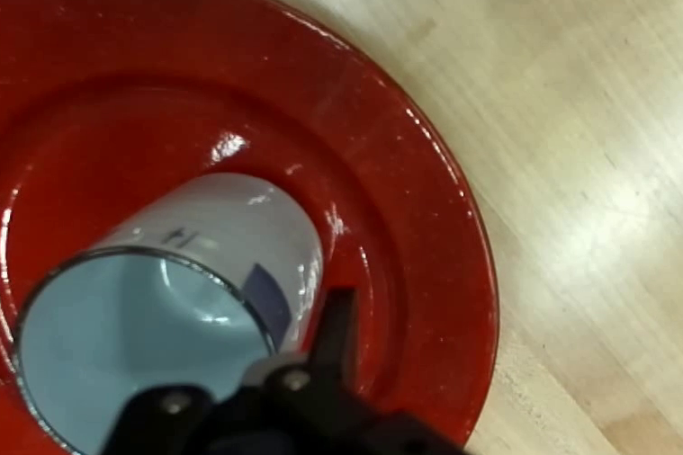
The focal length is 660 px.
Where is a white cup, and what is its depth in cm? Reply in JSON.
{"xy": [180, 301], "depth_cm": 26.7}
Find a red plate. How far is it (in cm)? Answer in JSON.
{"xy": [108, 81], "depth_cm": 24.1}
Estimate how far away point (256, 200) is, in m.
0.23
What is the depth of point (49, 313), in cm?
18.2
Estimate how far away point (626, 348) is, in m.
0.28
